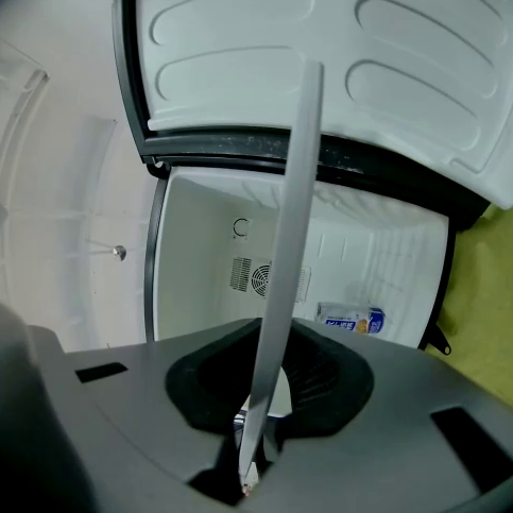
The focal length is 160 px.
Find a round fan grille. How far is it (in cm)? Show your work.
Pixel: (259, 277)
Edges: (258, 294), (260, 266)
Size in the image = √((260 - 258)² + (294 - 266)²) = 28 px
Physical size ≈ 7.3 cm
Distance from the camera = focal length × physical size / size in the image = 160 × 7.3 / 28 = 41.7 cm
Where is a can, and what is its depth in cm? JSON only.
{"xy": [361, 319], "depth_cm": 26.2}
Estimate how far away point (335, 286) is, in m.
0.385
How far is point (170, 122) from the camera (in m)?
0.129
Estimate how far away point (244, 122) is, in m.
0.124
